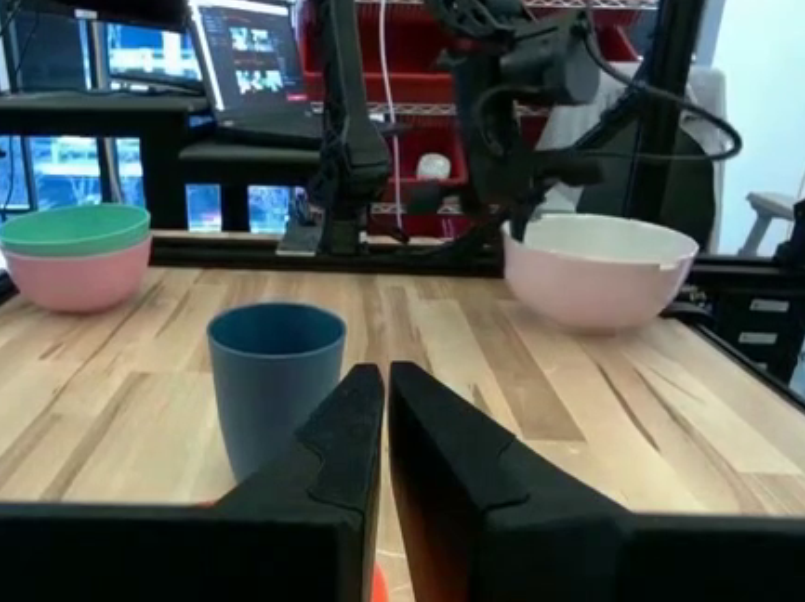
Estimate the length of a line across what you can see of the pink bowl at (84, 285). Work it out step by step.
Real size ≈ 12.3 cm
Edge pixels: (16, 284), (144, 272)
Apparent size = √((144 − 16)² + (284 − 272)²) = 129 px
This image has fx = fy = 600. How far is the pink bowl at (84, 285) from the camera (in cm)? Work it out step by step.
Distance = focal length × real size / apparent size = 600 × 12.3 / 129 = 57.2 cm
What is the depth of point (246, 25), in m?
1.238
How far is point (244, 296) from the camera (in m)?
0.679
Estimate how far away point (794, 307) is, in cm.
75.3
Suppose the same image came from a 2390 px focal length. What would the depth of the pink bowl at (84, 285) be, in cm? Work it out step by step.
Distance = focal length × real size / apparent size = 2390 × 12.3 / 129 = 227.9 cm
